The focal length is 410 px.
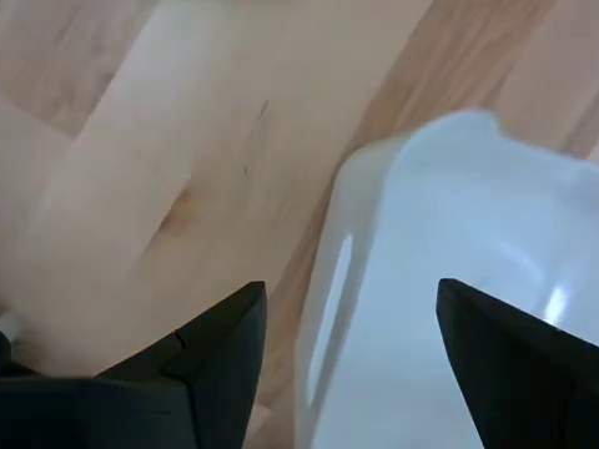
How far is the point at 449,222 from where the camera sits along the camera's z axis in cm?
18.8

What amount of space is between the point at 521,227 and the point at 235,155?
141 mm

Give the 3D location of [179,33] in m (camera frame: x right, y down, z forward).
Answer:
(-0.046, -0.073, 0.157)

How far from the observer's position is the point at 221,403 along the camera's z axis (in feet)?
0.236

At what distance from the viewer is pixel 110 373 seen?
0.061 metres

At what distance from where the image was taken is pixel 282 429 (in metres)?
0.201

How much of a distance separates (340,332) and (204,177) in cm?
9.5

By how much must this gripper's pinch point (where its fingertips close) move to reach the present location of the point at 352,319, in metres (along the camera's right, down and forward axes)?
(0.011, 0.025, 0.083)

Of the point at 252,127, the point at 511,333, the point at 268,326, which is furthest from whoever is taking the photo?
the point at 268,326

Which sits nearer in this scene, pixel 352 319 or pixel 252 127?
pixel 252 127

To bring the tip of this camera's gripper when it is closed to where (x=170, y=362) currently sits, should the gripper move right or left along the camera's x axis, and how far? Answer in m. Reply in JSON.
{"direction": "left", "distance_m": 0.035}

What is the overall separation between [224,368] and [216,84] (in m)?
0.123

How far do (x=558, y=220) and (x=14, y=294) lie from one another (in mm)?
250

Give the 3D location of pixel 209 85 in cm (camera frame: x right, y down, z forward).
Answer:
(-3.6, -5.5, 16.2)

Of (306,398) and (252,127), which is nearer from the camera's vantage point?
(252,127)

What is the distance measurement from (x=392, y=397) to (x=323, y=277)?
0.077m

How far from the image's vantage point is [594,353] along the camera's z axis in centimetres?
6.3

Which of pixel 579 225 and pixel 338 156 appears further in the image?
pixel 579 225

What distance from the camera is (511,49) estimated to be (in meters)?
0.174

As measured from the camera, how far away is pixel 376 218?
0.181 metres

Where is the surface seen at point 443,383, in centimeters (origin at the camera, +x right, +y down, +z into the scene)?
(7.6, 8.4, 20.8)

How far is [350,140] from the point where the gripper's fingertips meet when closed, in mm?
87

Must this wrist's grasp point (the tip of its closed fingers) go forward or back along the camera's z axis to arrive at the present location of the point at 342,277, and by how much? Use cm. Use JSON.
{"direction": "forward", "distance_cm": 7.8}

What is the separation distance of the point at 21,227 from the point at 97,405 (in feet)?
0.513

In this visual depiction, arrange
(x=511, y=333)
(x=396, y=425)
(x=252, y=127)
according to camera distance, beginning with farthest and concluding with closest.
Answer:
(x=396, y=425) → (x=252, y=127) → (x=511, y=333)

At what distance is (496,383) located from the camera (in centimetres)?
7.6

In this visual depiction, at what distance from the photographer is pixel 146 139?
16.4cm
